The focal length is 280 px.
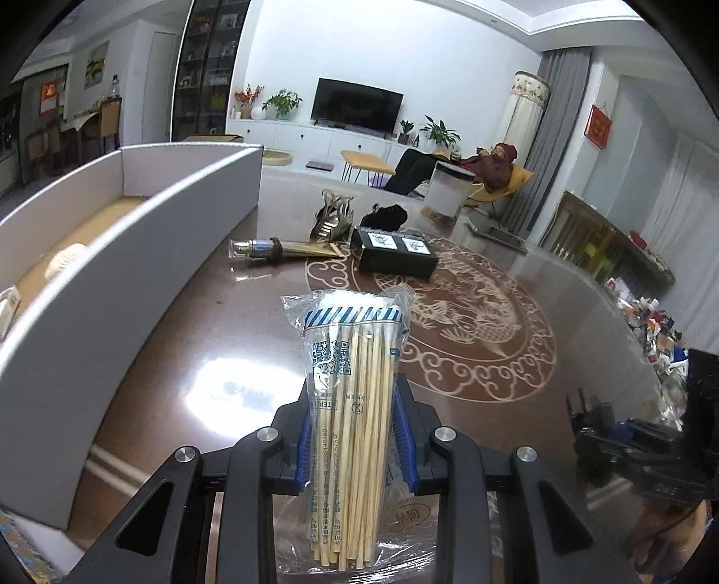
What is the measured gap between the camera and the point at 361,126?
244.2 centimetres

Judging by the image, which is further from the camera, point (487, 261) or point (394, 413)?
point (487, 261)

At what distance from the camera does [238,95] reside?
7.086 feet

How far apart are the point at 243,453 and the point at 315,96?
316.9 centimetres

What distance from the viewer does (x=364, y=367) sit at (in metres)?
0.11

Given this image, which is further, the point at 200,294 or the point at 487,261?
the point at 487,261

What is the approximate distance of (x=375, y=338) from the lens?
11.5cm

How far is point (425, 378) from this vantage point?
0.768 feet

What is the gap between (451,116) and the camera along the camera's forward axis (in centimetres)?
223.7

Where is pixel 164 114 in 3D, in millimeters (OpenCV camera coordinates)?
(-2725, -2867, 2536)

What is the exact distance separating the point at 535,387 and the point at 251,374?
0.29m

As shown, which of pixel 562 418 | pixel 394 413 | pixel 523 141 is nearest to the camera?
pixel 394 413

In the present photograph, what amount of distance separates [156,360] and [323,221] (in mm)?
274

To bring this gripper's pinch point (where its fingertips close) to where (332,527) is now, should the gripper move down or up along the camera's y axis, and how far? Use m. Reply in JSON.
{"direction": "down", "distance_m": 0.040}

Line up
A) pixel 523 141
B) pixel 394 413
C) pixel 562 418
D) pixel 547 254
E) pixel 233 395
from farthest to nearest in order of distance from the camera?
pixel 523 141 > pixel 547 254 > pixel 562 418 > pixel 233 395 > pixel 394 413

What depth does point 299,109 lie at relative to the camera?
2.35m

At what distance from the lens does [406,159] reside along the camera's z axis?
1.83 m

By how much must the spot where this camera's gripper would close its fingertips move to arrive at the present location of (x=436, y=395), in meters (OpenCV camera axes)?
(0.072, 0.037, 0.092)

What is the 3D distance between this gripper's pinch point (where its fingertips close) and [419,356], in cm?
13.7

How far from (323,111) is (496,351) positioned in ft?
9.89

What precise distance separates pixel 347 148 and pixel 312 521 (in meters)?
3.01

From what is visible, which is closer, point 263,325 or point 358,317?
point 358,317

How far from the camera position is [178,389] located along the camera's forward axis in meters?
0.17

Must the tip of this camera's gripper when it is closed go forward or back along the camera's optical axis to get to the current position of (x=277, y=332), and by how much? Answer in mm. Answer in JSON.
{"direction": "forward", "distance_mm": 106}

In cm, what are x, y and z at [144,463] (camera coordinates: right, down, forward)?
(-13.7, 10.1, 12.4)

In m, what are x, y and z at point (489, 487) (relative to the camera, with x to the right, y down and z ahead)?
(0.041, 0.053, 0.064)

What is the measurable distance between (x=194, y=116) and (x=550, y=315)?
145.02 inches
